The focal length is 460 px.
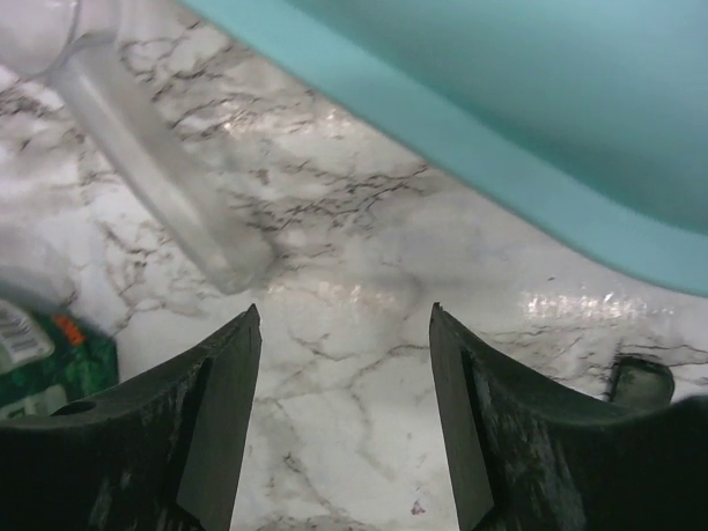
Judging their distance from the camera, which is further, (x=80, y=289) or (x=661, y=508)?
(x=80, y=289)

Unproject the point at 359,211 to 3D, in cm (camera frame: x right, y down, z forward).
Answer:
(0.2, -2.4, 20.2)

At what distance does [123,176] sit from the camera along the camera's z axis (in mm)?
188

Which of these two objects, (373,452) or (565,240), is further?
(373,452)

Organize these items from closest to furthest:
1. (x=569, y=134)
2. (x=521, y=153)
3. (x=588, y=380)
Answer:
(x=521, y=153) → (x=569, y=134) → (x=588, y=380)

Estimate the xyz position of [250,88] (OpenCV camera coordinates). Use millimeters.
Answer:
(-46, -78, 200)

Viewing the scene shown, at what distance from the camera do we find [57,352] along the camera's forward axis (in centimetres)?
22.8

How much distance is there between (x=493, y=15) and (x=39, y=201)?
0.783ft

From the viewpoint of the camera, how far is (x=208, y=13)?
10.3 cm

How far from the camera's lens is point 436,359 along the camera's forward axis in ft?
0.467

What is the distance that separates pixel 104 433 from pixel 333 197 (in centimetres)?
15.3

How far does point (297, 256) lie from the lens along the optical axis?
214mm

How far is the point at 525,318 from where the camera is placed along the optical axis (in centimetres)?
19.6

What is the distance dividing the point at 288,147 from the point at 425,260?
7.9 cm

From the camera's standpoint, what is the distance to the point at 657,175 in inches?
6.66

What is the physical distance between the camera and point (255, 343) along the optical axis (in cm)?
14.3

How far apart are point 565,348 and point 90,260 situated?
0.787 feet

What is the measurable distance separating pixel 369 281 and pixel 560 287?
0.270 ft

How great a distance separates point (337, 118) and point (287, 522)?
0.218 meters

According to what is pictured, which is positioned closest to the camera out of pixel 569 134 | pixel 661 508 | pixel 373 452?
pixel 661 508

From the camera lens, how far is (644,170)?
0.170 metres

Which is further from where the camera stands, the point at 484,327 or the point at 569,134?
the point at 484,327

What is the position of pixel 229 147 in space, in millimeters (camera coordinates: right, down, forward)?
(-57, -54, 209)
